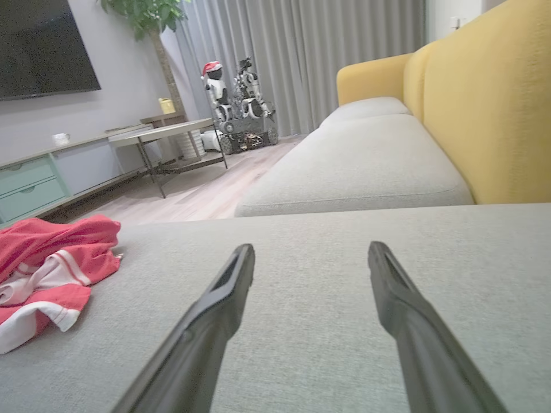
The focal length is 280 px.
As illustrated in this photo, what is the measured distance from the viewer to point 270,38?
3.547m

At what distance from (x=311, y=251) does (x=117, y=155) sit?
2.647 meters

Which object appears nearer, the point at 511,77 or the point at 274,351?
the point at 274,351

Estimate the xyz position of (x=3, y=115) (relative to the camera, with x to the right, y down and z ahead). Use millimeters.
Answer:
(-1879, -628, 2136)

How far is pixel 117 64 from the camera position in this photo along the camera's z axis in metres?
3.068

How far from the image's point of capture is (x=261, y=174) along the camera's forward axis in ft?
7.542

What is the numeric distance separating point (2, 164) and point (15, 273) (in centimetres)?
192.3

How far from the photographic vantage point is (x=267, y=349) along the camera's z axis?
22.3cm

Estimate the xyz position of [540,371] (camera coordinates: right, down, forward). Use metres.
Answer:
(0.168, 0.105, 0.149)

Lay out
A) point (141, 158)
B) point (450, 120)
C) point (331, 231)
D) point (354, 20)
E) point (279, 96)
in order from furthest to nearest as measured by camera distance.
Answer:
point (279, 96), point (354, 20), point (141, 158), point (450, 120), point (331, 231)

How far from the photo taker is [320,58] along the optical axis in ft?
11.303

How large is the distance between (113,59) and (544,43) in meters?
3.514

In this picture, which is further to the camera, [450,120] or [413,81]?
[413,81]

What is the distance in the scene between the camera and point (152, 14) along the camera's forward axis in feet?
10.155

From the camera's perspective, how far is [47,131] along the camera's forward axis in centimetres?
240.2

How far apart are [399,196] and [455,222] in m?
0.239

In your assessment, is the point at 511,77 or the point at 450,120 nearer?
the point at 511,77

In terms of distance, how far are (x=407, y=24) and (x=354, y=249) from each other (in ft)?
11.862

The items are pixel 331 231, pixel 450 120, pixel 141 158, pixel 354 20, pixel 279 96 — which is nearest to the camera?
pixel 331 231

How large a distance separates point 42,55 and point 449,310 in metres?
3.074

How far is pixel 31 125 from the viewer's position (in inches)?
90.72

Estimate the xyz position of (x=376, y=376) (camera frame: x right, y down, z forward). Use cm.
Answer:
(6.9, 11.6, 17.8)

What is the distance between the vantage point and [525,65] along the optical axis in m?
0.397
